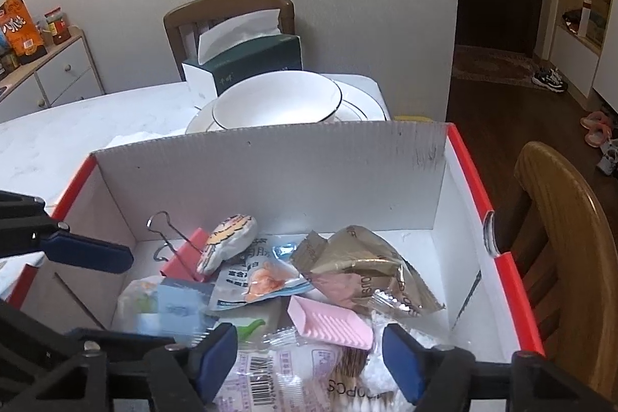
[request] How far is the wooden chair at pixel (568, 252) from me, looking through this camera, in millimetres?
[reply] 304 mm
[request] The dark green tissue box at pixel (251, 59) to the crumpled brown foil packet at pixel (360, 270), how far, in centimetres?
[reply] 35.3 cm
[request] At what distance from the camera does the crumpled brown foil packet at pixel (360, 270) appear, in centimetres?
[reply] 22.3 cm
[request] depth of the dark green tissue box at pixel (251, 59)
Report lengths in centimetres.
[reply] 44.4 cm
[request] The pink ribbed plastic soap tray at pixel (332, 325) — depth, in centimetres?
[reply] 20.8 cm
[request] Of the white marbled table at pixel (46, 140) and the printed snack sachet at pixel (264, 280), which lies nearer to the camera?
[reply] the printed snack sachet
